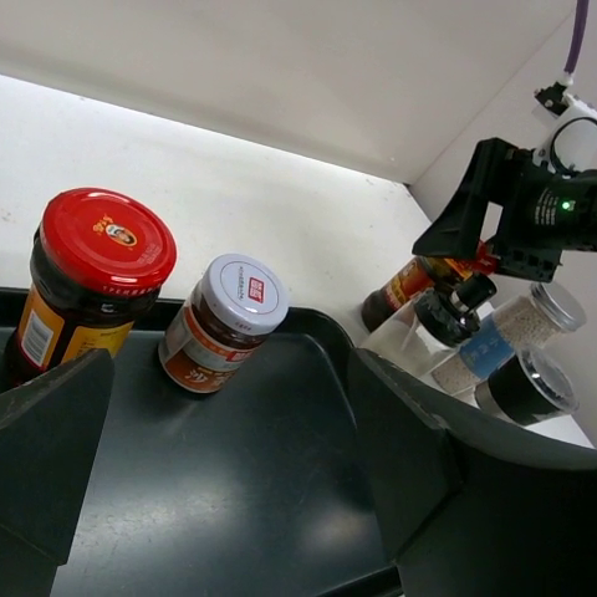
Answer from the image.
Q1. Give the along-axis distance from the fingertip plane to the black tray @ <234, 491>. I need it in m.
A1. around 0.031 m

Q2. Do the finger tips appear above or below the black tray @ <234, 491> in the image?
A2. above

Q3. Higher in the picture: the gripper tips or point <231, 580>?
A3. the gripper tips

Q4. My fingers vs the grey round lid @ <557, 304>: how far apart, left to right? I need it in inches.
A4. right 11.6 in

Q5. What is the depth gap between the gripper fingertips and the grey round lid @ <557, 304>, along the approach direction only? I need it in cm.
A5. around 20.1 cm

